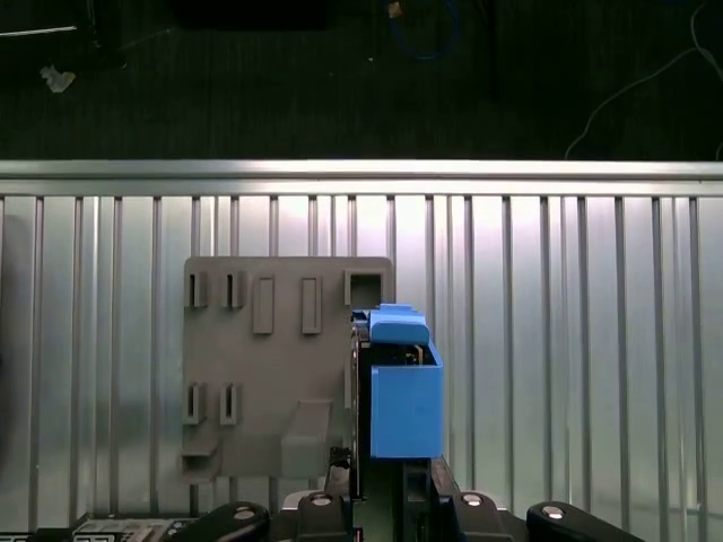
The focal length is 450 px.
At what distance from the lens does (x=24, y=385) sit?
0.44 m

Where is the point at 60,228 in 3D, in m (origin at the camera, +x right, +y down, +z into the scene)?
(-0.303, -0.048, 0.444)

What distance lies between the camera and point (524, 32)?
125.7 cm

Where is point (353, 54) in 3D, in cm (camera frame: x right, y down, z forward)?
(-2.5, -61.9, 123.9)

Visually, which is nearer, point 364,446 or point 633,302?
point 364,446

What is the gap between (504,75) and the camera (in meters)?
1.25

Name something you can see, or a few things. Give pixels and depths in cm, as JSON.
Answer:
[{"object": "disk", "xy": [403, 390], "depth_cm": 11.7}, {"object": "fixture plate", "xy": [272, 374], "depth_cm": 43.7}]

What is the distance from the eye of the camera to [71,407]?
0.44 m

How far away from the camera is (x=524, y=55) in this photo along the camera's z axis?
125.3 cm

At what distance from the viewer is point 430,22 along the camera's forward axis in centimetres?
124.8

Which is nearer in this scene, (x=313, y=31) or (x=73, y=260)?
(x=73, y=260)

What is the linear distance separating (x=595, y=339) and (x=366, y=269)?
0.25 meters

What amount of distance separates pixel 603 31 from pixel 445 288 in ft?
4.08

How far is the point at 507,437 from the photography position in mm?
450

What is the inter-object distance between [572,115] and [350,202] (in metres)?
1.07

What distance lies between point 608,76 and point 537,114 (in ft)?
0.79

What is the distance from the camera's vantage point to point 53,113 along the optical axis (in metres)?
1.22

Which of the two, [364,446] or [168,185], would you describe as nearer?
[364,446]
